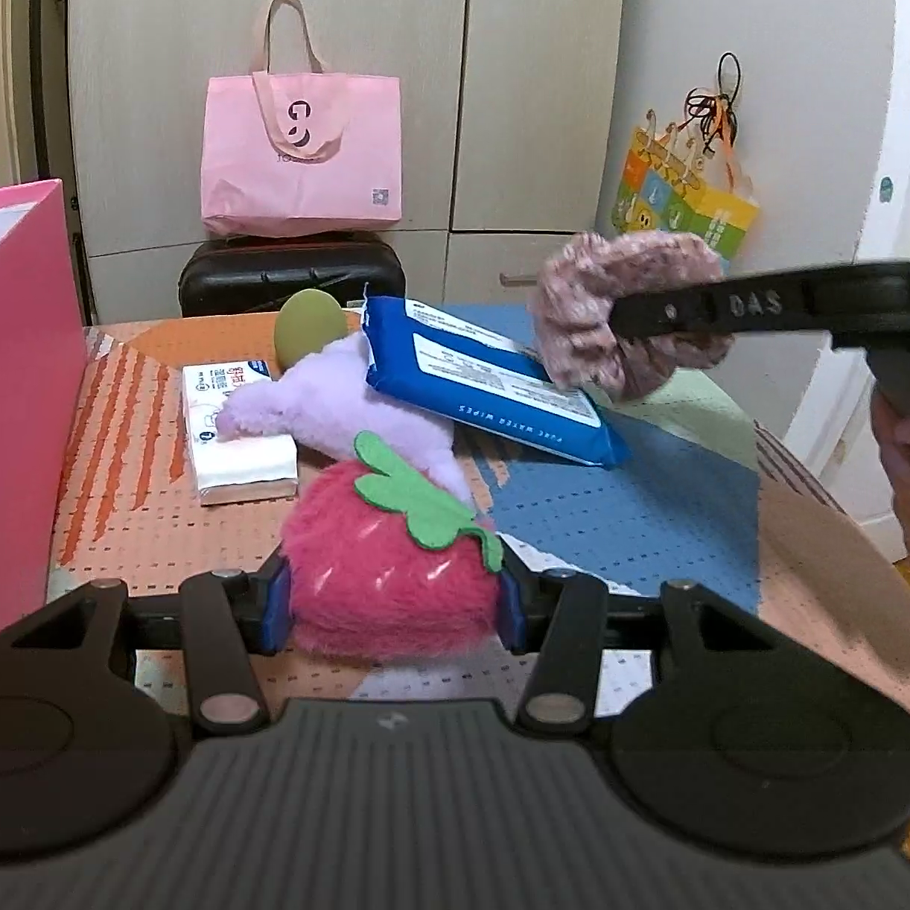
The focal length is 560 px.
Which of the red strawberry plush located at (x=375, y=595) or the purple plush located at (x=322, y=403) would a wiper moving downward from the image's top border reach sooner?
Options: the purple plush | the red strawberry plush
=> the purple plush
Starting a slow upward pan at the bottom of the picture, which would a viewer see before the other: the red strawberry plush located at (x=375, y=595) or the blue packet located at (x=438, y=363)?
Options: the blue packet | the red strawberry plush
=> the red strawberry plush
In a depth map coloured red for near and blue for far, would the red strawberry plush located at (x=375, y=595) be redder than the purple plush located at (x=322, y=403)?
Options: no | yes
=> yes
